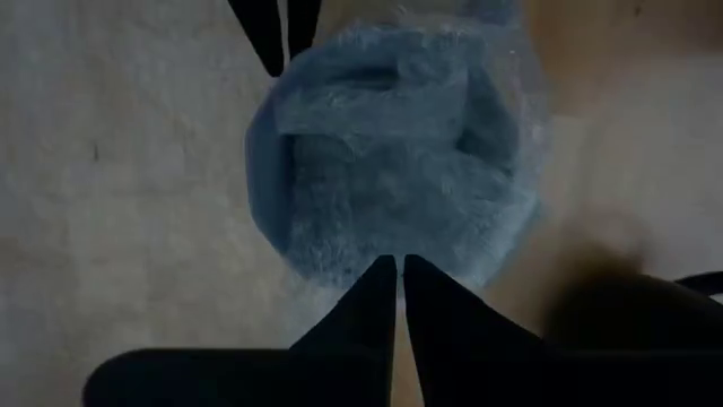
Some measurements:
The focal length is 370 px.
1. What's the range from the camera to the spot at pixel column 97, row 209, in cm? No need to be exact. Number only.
20
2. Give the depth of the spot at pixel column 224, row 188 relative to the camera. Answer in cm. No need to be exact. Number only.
20
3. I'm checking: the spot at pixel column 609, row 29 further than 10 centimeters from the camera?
yes
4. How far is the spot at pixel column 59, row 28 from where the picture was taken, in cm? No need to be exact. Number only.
18
